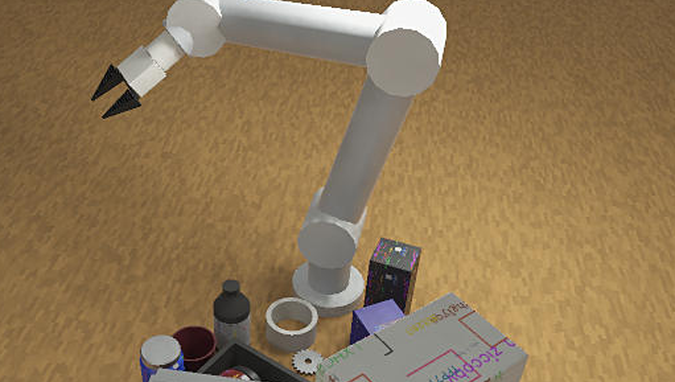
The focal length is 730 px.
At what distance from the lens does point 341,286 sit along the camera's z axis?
4.552 feet

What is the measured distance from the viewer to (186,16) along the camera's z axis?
1.247 metres

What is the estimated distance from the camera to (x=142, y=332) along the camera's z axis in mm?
1321

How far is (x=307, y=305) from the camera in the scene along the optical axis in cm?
134.2

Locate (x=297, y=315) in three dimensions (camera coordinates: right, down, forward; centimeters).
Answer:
(-7.5, 23.5, 136.9)

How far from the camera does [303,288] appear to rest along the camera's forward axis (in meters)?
1.397

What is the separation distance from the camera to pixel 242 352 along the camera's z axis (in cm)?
122.1

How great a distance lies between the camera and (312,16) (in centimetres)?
115.8

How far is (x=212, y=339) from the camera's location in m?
1.230

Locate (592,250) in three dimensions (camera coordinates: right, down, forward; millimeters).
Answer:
(551, 130, 1614)

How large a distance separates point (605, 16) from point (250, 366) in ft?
6.775

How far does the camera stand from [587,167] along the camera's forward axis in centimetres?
188.5

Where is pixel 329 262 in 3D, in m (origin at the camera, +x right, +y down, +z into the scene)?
(-0.015, 0.129, 1.318)

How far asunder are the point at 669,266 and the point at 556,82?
32.61 inches
